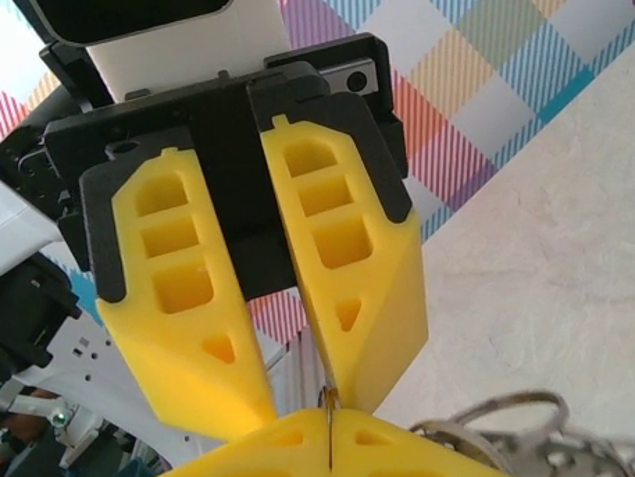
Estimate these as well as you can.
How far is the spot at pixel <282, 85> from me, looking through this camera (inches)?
5.4 in

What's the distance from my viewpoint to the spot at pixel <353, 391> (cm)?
9.1 cm

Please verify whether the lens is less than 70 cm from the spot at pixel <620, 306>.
yes

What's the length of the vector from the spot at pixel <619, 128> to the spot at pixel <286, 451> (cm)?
61.4 cm

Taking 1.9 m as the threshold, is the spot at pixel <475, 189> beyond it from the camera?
no

